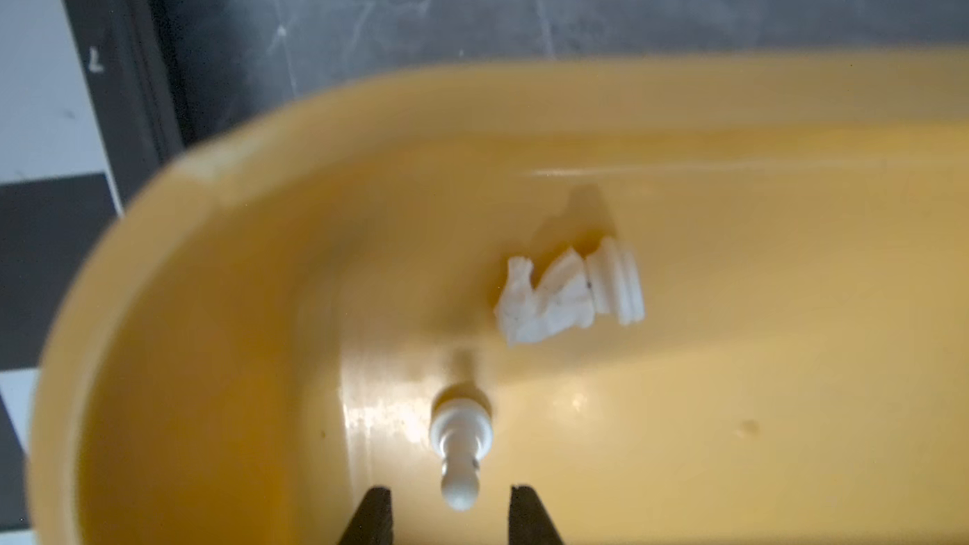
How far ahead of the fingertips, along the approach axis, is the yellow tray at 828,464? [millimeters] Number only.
24

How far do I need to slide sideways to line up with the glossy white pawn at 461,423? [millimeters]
4 right

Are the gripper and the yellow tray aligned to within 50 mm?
no

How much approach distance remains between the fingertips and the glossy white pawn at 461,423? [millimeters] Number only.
21

